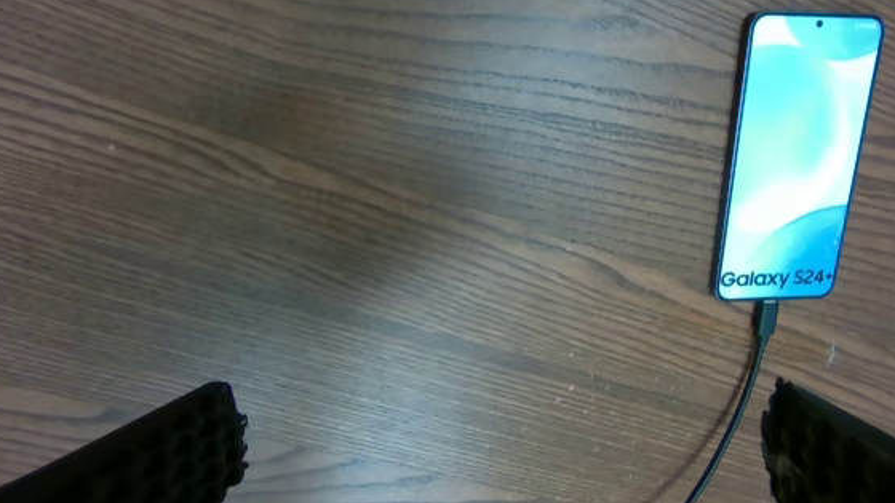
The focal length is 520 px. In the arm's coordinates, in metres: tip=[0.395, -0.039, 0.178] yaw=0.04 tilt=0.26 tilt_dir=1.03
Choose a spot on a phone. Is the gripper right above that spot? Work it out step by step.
Phone: at (811, 61)
Going straight down, the gripper lands at: (437, 211)
Gap right in the image ≈ 0.195 m
Gap up in the image ≈ 0.080 m
Image right, in the arm's axes = (cos(yaw), sin(yaw)) = (cos(0.04), sin(0.04)) = (0.999, 0.040)
Image up, in the arm's axes = (-sin(yaw), cos(yaw)) = (-0.040, 0.999)
Move = gap right * image right + gap up * image up = 0.195 * (0.999, 0.040) + 0.080 * (-0.040, 0.999) = (0.192, 0.088) m
Target = tip + move = (0.395, -0.039) + (0.192, 0.088) = (0.587, 0.049) m
Distance to move = sqrt(0.192^2 + 0.088^2) = 0.211 m
Lined up (within 0.02 m)? 0.211 >= 0.02, so no
